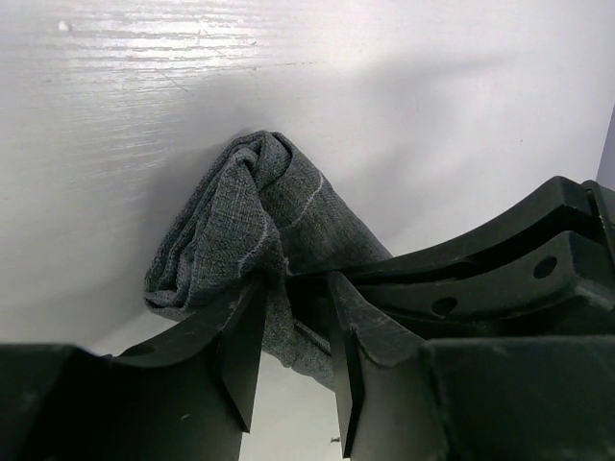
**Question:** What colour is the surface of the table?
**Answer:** White or pale grey

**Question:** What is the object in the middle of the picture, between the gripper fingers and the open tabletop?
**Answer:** It is a folded, crumpled piece of cloth.

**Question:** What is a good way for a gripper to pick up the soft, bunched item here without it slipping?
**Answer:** Pinch a thick fold firmly

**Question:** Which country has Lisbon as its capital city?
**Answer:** Lisbon is the capital of Portugal.

**Question:** From this vantage point, how far off is the grey-green napkin at (259, 221)? A rough figure will do.
**Answer:** 5 in

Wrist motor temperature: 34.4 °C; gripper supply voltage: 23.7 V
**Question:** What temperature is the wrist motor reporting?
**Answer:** 34.4 °C

